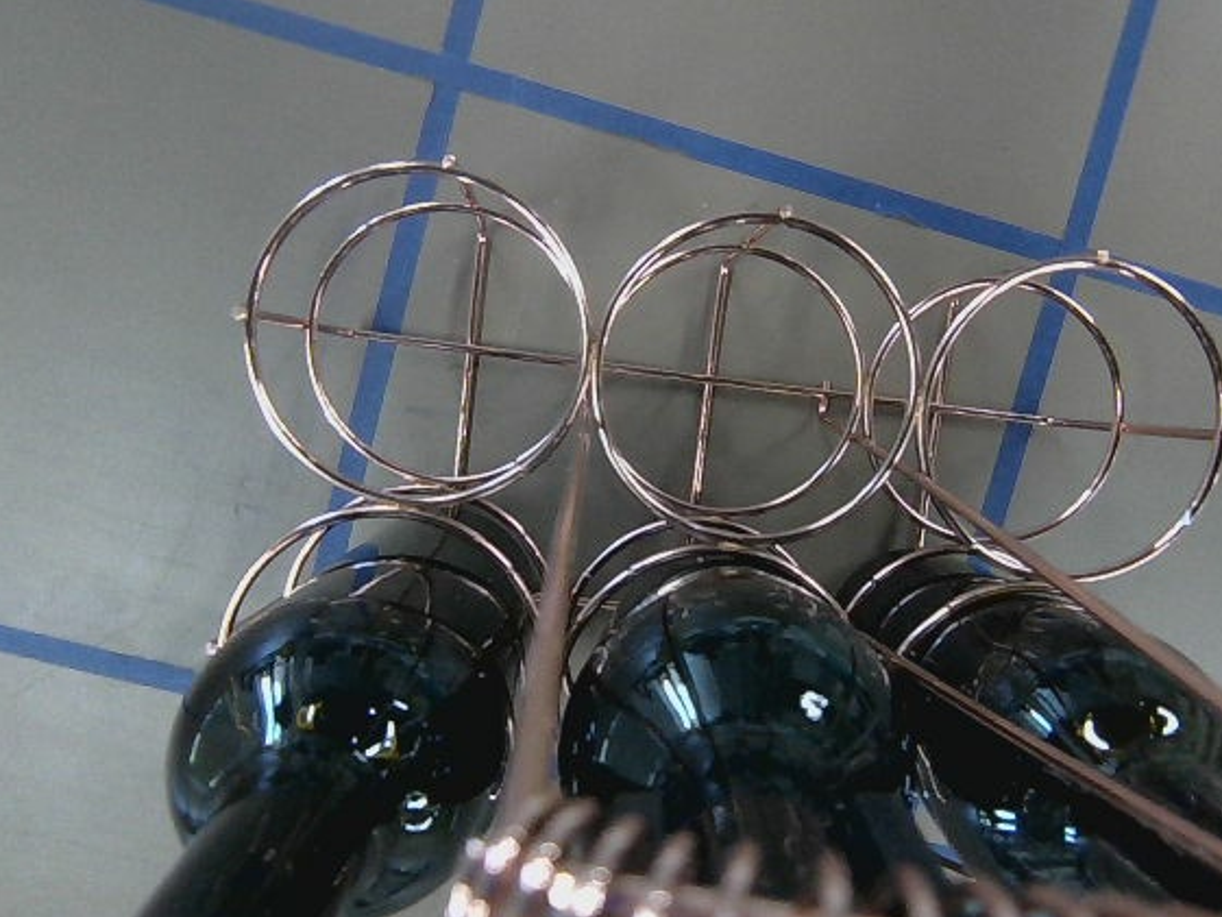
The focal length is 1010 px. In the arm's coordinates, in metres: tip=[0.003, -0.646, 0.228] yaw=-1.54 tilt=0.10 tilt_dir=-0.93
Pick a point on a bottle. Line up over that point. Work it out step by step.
Bottle: at (343, 730)
Going straight down, the gripper lands at: (758, 850)
Gap right in the picture: about -0.076 m
Gap up in the picture: about 0.009 m
Picture right, in the arm's axes = (cos(yaw), sin(yaw)) = (cos(-1.54), sin(-1.54)) = (0.031, -1.000)
Picture up, in the arm's axes = (-sin(yaw), cos(yaw)) = (1.000, 0.031)
Move = gap right * picture right + gap up * picture up = -0.076 * (0.031, -1.000) + 0.009 * (1.000, 0.031) = (0.007, 0.076) m
Goal = tip + move = (0.003, -0.646) + (0.007, 0.076) = (0.010, -0.570) m
Distance to move = sqrt(0.007^2 + 0.076^2) = 0.076 m
Already lined up (within 0.02 m)? 0.076 >= 0.02, so no
